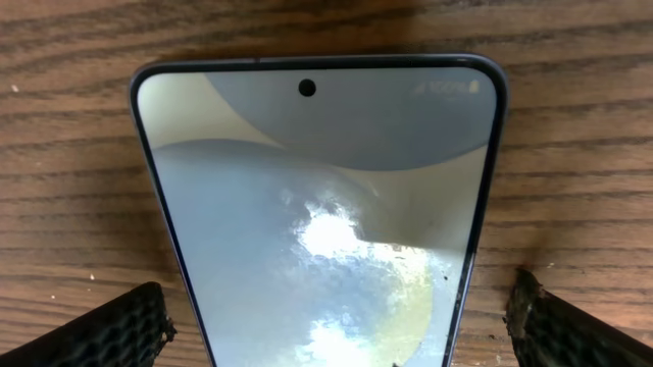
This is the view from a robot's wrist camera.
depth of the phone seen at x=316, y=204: 8.0 centimeters
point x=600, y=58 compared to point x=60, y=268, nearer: Point x=600, y=58
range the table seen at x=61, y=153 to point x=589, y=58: 12.6 centimeters
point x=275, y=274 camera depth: 9.1 centimeters
